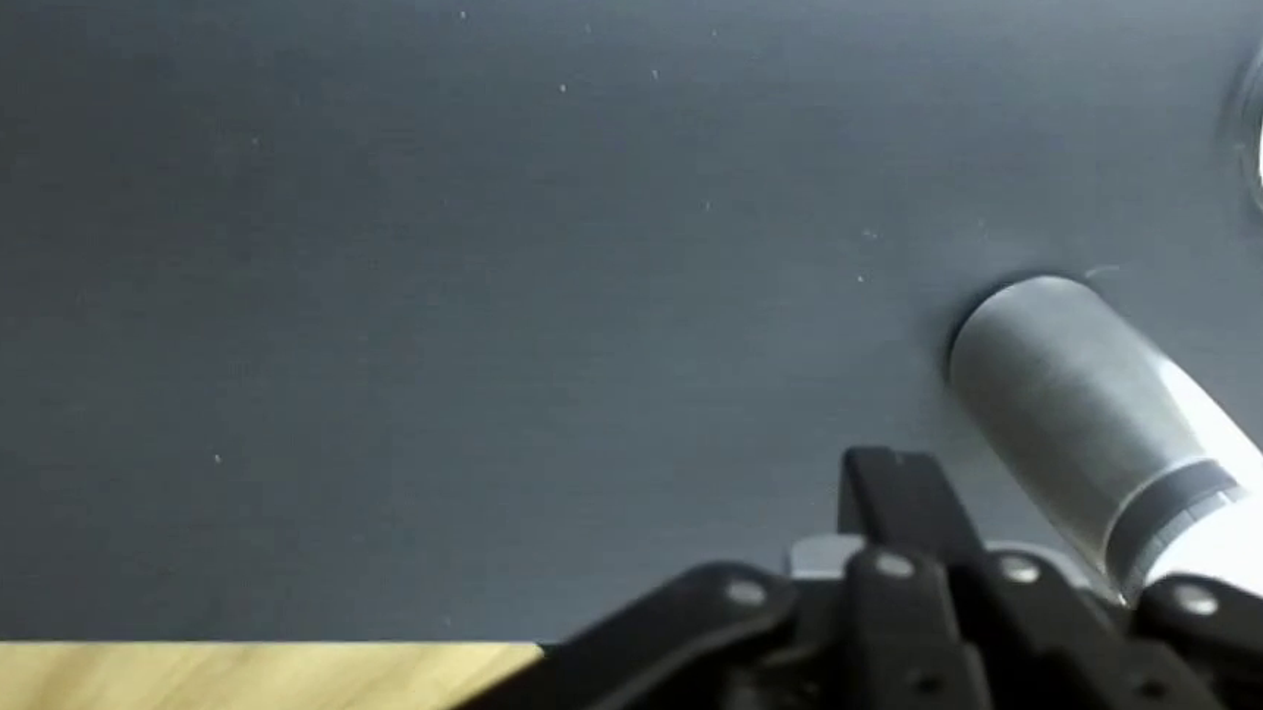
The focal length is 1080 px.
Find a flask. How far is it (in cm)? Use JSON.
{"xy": [1064, 386], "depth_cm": 48.8}
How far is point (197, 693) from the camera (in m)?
1.573
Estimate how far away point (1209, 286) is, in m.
0.593
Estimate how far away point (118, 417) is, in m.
0.570
